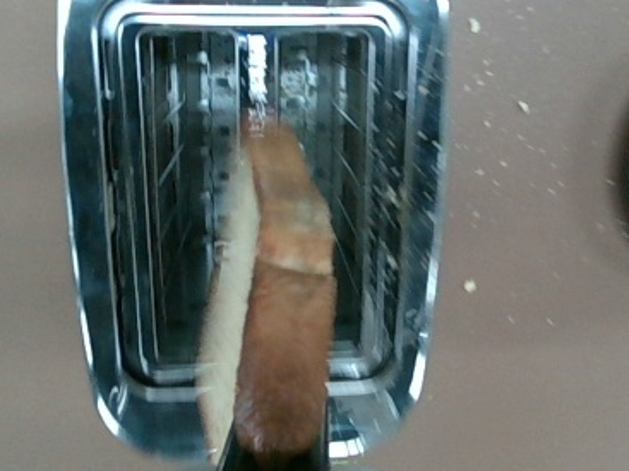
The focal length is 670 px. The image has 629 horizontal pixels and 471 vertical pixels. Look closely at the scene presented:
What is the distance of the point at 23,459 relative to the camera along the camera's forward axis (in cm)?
50.0

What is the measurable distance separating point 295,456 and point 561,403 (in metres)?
0.445

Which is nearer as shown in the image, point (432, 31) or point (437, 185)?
point (432, 31)

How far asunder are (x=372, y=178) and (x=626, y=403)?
381 millimetres

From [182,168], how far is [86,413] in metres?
0.283

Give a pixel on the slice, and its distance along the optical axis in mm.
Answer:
(276, 302), 148 mm

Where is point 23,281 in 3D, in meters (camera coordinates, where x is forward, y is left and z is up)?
(0.454, 0.197, -0.031)

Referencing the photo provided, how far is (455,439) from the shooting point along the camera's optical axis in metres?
0.528

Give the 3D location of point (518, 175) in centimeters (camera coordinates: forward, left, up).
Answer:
(46.2, -14.3, 4.2)

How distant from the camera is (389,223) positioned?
0.273 m

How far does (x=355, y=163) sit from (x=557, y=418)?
14.11 inches

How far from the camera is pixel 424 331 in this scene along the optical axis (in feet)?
0.967

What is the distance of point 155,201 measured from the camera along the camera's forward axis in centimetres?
26.9

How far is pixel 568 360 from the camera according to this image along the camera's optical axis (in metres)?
0.515

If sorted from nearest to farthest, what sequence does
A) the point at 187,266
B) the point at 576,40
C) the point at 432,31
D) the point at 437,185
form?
the point at 432,31
the point at 437,185
the point at 187,266
the point at 576,40

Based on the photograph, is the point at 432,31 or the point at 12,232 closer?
the point at 432,31

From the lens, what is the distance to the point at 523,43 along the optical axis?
43.1cm

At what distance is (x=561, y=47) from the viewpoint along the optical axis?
17.10 inches
